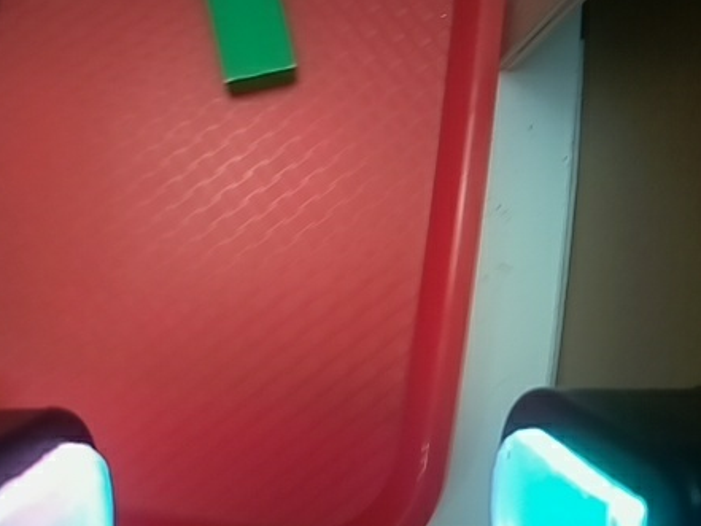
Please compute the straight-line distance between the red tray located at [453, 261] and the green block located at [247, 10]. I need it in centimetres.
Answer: Approx. 13.7 cm.
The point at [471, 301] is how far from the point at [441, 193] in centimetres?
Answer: Approx. 4.7 cm.
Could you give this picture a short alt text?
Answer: Green block on a textured red tray
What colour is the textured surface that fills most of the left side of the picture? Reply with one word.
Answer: Red
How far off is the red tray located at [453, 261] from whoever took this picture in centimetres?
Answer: Approx. 21.9 cm.
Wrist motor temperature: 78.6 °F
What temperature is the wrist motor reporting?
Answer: The wrist motor is reporting 78.6 °F.
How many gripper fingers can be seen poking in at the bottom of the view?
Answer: Two fingers
